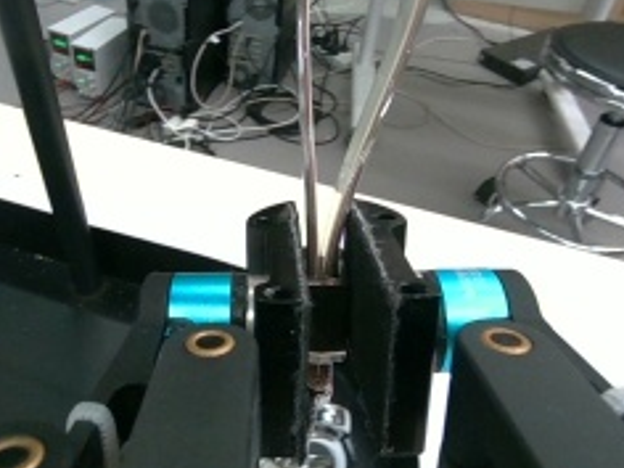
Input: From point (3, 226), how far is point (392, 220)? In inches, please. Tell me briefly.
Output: Estimated: 8 inches.
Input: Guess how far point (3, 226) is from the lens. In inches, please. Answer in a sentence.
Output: The depth is 10 inches.
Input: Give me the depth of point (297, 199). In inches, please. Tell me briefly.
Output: Maybe 13 inches.
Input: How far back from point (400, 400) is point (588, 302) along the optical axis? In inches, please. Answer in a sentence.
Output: It's 9 inches deeper.
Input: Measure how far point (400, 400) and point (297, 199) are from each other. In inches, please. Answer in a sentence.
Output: My estimate is 10 inches.
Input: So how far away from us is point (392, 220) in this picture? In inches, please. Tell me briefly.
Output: Maybe 4 inches.
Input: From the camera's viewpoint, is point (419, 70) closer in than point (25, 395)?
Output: No
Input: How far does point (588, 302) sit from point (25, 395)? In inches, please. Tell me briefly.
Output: About 11 inches.
